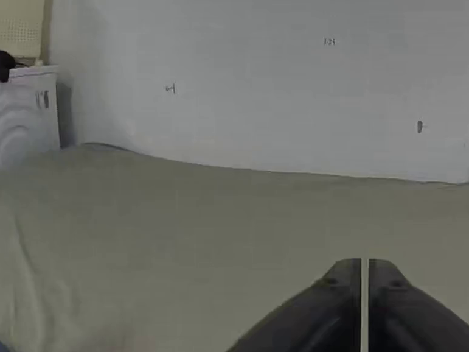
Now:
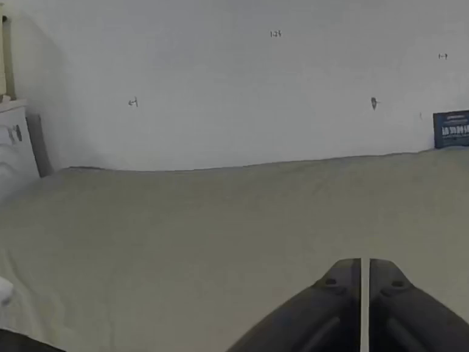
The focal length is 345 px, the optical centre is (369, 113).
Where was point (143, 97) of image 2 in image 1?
[181, 84]
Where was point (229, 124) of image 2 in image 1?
[267, 126]
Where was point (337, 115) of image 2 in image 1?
[380, 133]
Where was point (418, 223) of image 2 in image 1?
[460, 259]
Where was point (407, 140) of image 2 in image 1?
[448, 170]
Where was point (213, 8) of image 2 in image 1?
[268, 6]
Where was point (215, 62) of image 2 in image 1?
[262, 60]
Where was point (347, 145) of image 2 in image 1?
[385, 165]
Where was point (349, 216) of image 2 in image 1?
[388, 242]
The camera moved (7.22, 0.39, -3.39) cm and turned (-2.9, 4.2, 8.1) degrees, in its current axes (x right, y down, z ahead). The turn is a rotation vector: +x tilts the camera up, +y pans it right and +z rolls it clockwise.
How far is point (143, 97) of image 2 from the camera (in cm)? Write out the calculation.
Match in image 1: (181, 84)
Lens distortion: too large to triangulate
Depth by eye ≈ 119.7 cm
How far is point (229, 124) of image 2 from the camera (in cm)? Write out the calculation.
Match in image 1: (267, 126)
Lens distortion: too large to triangulate
Depth by eye ≈ 124.1 cm
